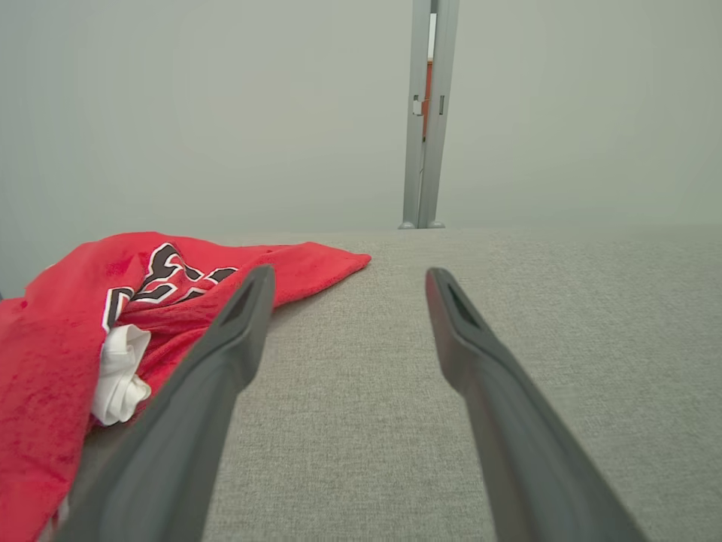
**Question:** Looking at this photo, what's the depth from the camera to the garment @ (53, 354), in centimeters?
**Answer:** That's 19 cm.

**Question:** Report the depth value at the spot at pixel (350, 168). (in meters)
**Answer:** Depth: 0.76 m.

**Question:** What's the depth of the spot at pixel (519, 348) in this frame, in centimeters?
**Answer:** The depth is 29 cm.

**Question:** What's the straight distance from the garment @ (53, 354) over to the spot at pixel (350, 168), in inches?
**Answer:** About 25 in, straight-line.

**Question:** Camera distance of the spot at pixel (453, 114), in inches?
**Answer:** Maybe 28 in.

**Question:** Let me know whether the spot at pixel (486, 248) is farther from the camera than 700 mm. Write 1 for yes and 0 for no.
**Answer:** 0

